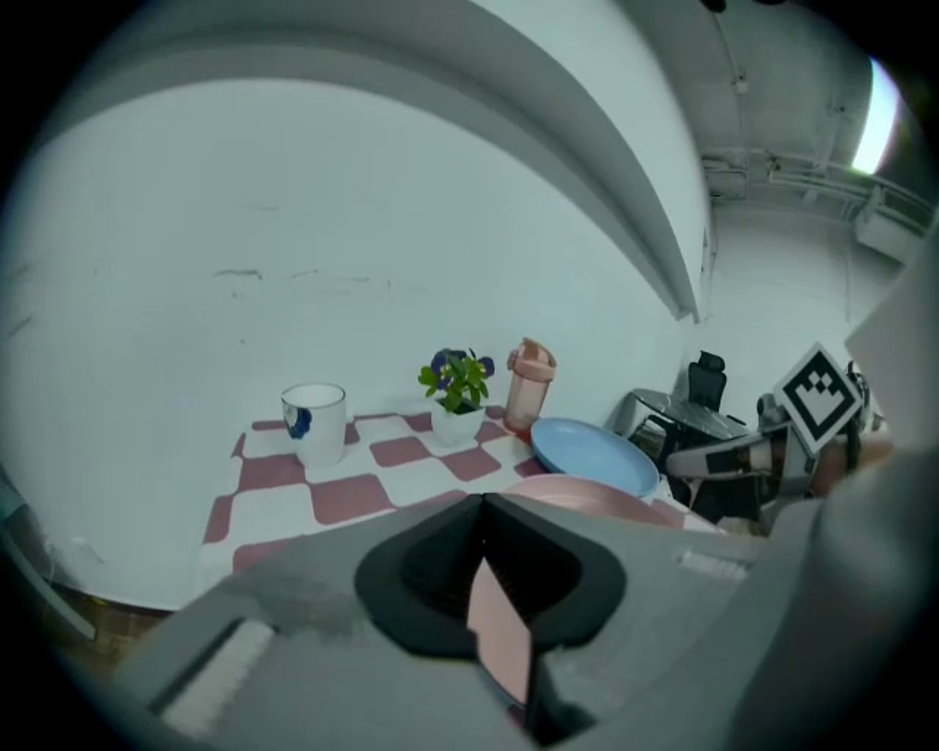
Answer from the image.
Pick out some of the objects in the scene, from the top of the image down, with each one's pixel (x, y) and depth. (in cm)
- pink bottle: [533, 367], 39.5 cm
- potted flower plant: [458, 377], 32.3 cm
- white mug: [314, 414], 20.5 cm
- blue plate: [574, 448], 41.7 cm

